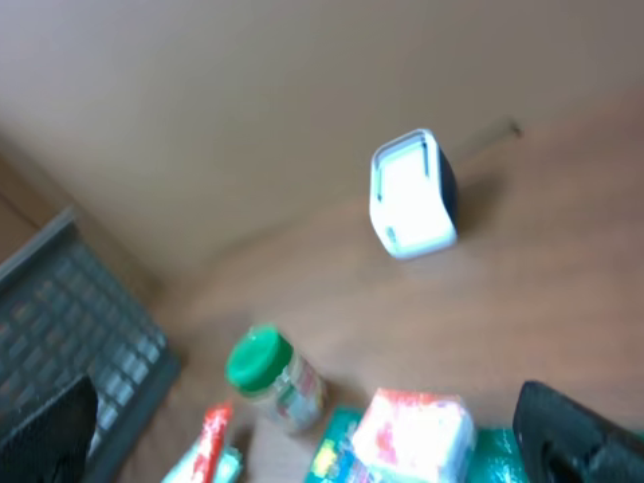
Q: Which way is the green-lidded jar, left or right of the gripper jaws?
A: left
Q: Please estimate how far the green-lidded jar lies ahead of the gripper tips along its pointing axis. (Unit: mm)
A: 230
